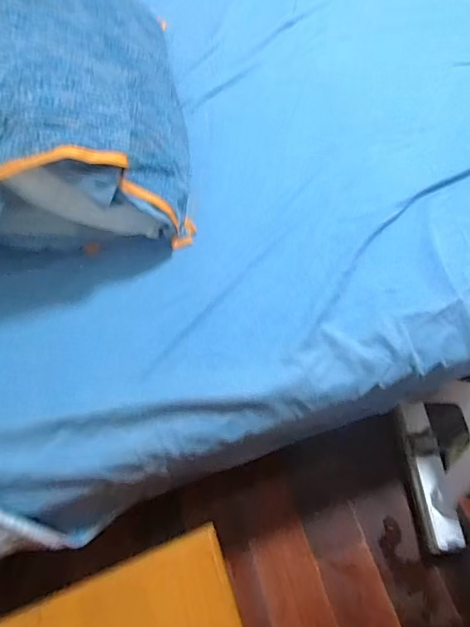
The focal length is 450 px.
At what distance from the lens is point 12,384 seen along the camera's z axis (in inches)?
24.28

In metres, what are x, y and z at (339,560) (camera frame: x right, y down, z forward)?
(0.183, 0.415, 0.825)

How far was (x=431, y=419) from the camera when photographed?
84.2cm

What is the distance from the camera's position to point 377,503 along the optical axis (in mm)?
886

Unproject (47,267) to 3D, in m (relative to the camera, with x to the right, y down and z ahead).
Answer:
(-0.280, -0.074, 0.696)

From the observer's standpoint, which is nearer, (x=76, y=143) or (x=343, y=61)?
(x=76, y=143)

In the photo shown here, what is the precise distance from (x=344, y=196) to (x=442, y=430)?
1.526 ft

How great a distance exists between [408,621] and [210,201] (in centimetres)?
79.2

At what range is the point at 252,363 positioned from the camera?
0.62m

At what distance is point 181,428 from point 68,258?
31.2 cm

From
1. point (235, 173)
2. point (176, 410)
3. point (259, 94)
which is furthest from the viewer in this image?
point (259, 94)

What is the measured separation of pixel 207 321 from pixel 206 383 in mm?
91

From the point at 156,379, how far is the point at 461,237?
1.711 ft

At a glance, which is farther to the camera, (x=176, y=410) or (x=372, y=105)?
(x=372, y=105)

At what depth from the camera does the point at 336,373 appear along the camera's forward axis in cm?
62.3

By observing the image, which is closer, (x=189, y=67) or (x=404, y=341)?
(x=404, y=341)

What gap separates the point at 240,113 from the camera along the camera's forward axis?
840 millimetres

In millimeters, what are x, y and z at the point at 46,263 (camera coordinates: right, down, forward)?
(-283, -81, 696)

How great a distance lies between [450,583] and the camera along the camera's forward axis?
0.87m

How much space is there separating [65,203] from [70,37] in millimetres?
255

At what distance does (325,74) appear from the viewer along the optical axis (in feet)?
2.92

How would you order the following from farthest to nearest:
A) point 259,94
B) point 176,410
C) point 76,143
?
point 259,94
point 176,410
point 76,143

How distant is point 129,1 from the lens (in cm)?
81.9
